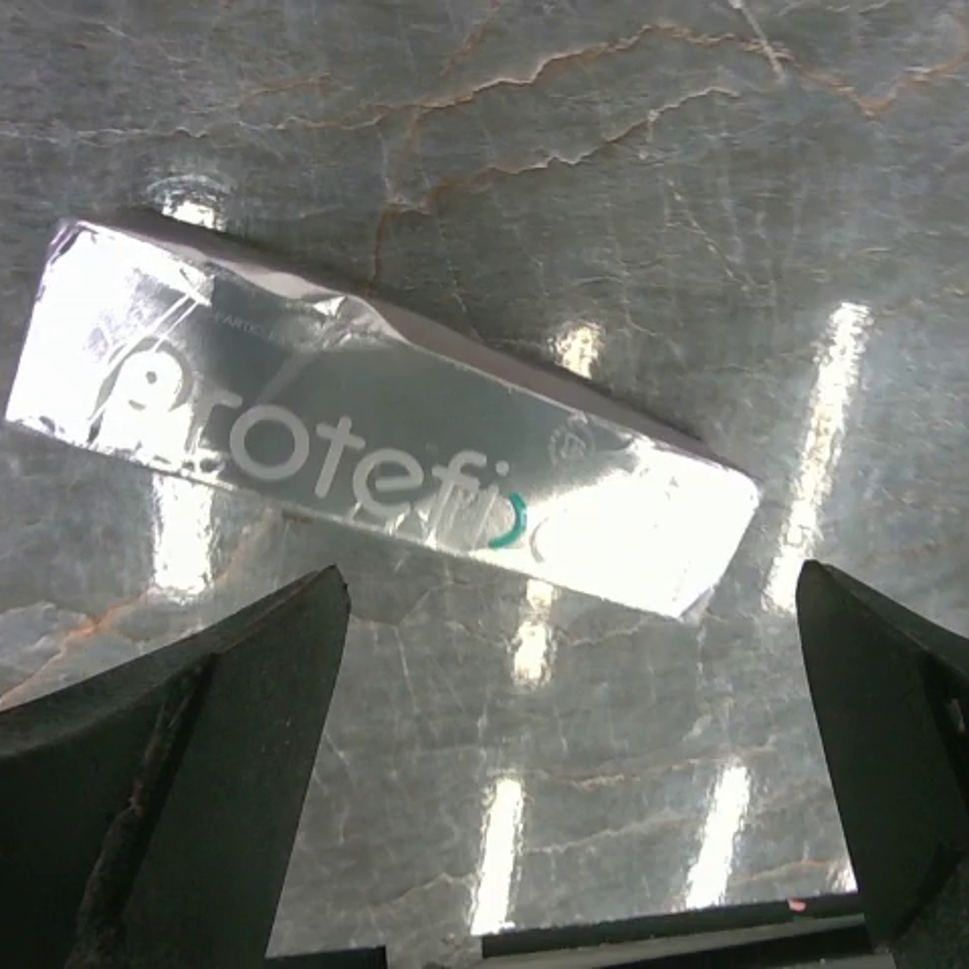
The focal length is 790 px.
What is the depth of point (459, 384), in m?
0.179
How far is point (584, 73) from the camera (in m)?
0.200
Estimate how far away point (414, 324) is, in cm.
18.4
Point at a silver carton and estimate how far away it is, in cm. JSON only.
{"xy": [196, 358], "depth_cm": 16.0}
